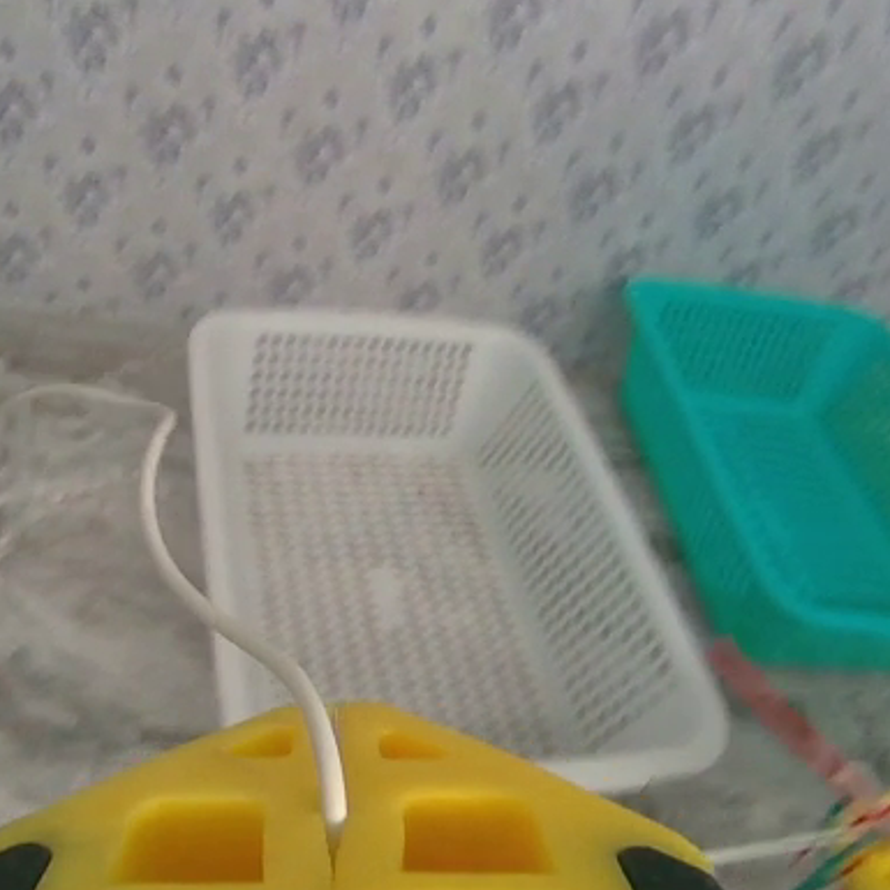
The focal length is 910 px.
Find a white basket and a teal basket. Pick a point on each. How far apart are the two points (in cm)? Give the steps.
White basket: at (417, 516), depth ≈ 66.4 cm
Teal basket: at (854, 528), depth ≈ 75.5 cm
Difference across the image ≈ 37.8 cm
Depth difference = 75.5 − 66.4 = 9.1 cm
Distance = √(difference across the image² + depth difference²) = √(37.8² + 9.1²) = 38.9 cm
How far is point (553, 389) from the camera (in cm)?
64.1
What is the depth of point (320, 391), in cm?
67.5
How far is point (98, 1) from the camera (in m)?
0.613
